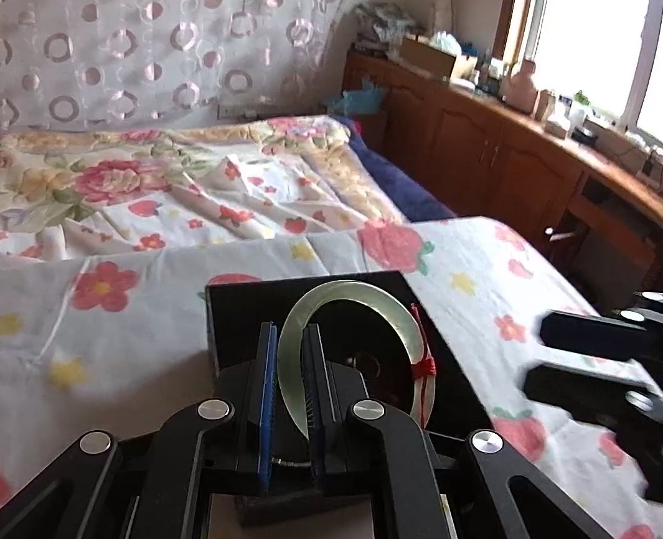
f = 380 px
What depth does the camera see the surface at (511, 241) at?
It's roughly 43.9 centimeters from the lens.
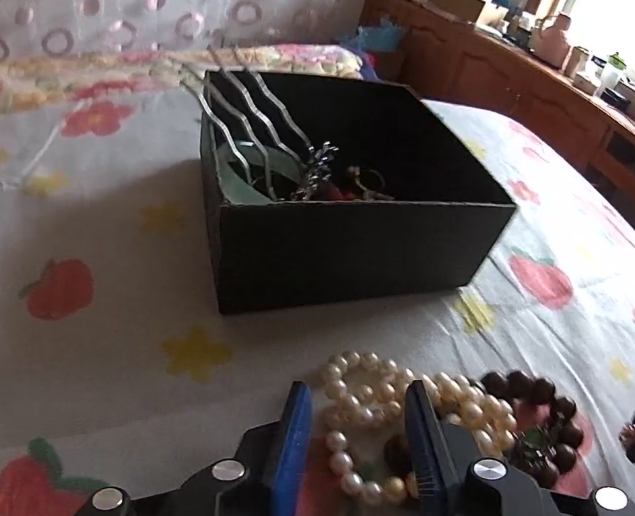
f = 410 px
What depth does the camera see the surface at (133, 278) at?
It's roughly 16.7 centimeters from the lens.
